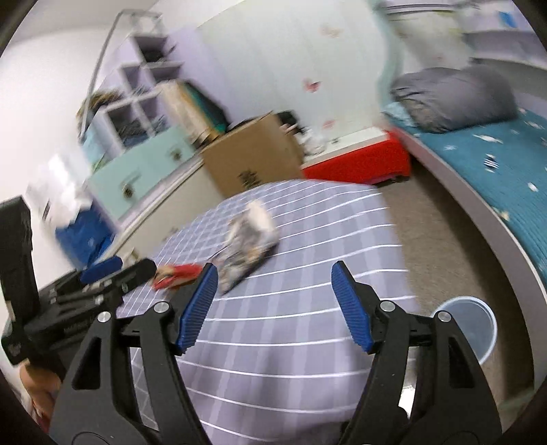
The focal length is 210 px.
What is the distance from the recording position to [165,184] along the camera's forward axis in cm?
102.5

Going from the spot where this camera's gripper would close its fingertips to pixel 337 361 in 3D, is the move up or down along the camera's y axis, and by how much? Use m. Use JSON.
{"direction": "down", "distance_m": 0.087}

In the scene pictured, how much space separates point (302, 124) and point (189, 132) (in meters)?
0.905

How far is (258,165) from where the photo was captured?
114.0cm

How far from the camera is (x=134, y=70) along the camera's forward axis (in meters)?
0.957

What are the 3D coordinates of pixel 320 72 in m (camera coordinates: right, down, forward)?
(0.353, -1.081, 1.362)

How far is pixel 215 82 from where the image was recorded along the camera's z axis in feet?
4.777

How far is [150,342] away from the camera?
0.052 meters

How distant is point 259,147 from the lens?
1.081 m

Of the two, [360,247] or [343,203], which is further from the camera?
[343,203]

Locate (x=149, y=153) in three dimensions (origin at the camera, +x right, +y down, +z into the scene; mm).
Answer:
(-668, -306, 954)

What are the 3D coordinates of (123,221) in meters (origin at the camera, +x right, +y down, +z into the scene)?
(-0.669, 0.046, 0.758)

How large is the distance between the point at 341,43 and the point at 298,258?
170.3cm

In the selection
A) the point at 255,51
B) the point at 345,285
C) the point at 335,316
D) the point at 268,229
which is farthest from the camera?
the point at 255,51

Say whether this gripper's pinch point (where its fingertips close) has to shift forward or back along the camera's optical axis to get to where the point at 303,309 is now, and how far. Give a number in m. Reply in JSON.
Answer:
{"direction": "forward", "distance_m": 0.068}

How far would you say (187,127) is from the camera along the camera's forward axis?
3.999ft

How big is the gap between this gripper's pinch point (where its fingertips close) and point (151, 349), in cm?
9.1

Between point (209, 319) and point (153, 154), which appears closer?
point (209, 319)

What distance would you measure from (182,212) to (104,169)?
456 mm

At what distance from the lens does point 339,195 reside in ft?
1.089

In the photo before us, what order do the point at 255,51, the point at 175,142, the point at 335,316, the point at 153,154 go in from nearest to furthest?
the point at 335,316, the point at 153,154, the point at 175,142, the point at 255,51

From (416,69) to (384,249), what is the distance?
1.829 m

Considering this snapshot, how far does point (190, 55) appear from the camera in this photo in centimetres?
132.0

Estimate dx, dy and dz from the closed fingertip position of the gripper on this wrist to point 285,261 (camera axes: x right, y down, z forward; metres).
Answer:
(0.012, 0.029, 0.141)

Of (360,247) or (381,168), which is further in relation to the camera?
(381,168)

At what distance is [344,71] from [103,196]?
5.756ft

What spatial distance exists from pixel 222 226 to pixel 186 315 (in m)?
0.392
